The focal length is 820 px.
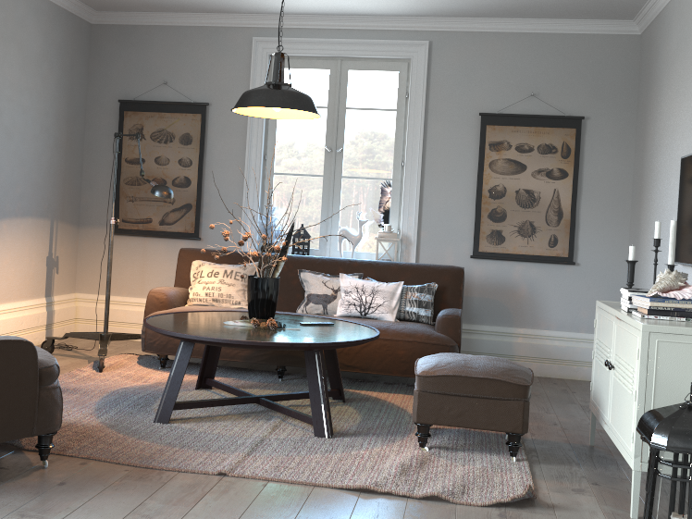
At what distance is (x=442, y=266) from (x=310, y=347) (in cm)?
214

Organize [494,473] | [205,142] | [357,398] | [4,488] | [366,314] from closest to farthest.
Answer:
[4,488], [494,473], [357,398], [366,314], [205,142]

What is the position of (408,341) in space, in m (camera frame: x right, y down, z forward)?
(0.39, 0.52, 5.23)

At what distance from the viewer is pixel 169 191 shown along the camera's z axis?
5.26 metres

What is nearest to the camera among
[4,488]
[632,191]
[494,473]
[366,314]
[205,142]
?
[4,488]

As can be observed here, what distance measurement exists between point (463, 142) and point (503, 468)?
3.27 m

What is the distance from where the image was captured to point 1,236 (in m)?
5.78

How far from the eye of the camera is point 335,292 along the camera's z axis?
18.8 ft

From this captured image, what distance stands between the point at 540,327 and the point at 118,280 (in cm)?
347

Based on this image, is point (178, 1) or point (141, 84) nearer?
point (178, 1)

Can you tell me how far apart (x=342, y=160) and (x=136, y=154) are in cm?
174

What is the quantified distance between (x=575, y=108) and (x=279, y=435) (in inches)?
144

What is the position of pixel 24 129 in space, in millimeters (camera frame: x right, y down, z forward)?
(-2369, -960, 5959)

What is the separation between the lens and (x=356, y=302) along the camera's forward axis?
564 centimetres

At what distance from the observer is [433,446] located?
4.03 meters

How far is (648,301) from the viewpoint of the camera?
11.4 feet

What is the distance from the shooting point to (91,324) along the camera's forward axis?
6914 mm

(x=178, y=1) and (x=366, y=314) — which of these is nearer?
(x=366, y=314)

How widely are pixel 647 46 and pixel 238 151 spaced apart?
10.6 feet

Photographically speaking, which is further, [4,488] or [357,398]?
[357,398]

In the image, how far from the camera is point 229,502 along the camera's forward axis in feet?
10.2

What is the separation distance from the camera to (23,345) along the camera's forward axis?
10.5 ft

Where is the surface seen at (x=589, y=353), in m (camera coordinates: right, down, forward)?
(1.85, 0.71, 6.31)
